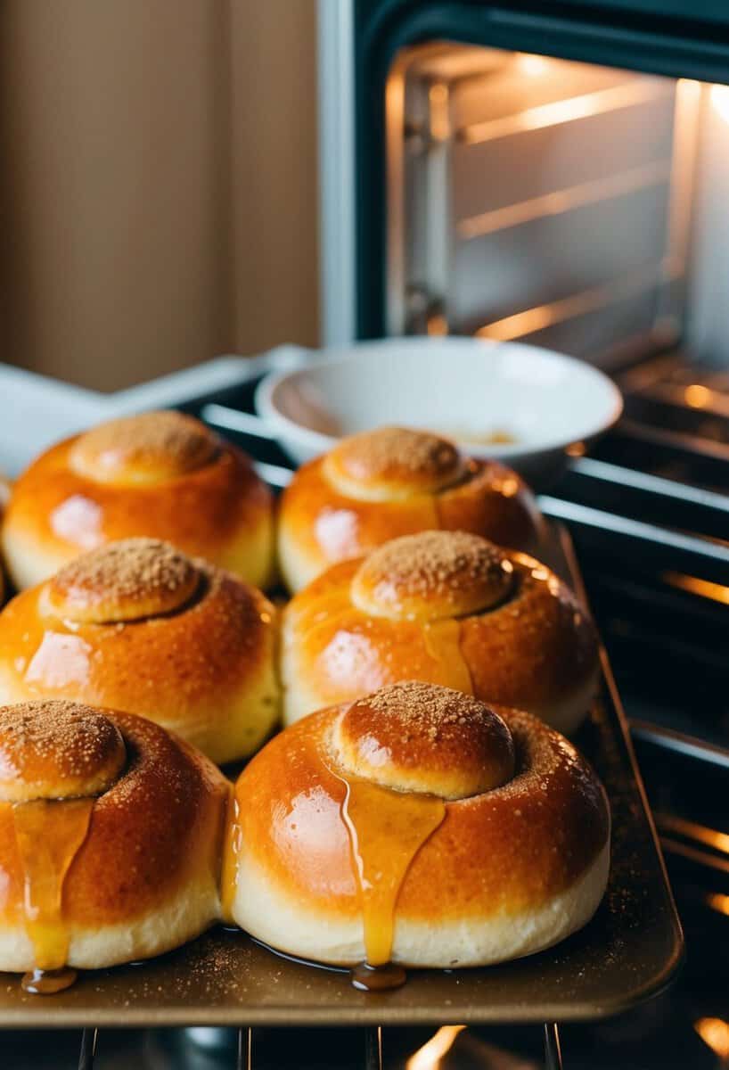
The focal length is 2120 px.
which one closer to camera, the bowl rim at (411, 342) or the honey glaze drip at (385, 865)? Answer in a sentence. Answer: Of the two, the bowl rim at (411, 342) and the honey glaze drip at (385, 865), the one nearest the camera is the honey glaze drip.
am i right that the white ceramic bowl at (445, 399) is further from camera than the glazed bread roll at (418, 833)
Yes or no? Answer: yes
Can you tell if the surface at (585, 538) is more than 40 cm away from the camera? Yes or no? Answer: yes
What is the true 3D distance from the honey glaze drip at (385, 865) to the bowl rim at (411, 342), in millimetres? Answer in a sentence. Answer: The Euclidean distance from the honey glaze drip at (385, 865) to the bowl rim at (411, 342) measures 386 mm.
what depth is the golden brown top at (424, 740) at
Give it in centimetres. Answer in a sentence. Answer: The camera sees the golden brown top at (424, 740) at a depth of 58.7 cm.
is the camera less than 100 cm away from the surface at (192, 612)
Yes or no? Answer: yes
